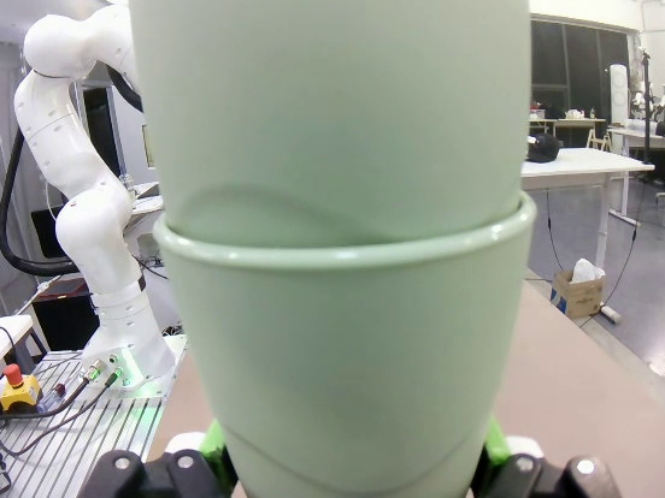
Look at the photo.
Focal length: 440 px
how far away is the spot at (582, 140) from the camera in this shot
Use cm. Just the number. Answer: 547.2
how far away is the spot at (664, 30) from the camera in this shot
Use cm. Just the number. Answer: 421.1
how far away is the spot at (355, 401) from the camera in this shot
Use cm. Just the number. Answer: 7.0
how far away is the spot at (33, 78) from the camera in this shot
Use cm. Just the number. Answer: 58.6
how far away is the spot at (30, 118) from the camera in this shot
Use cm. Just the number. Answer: 60.5
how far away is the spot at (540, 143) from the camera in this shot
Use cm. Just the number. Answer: 182.5
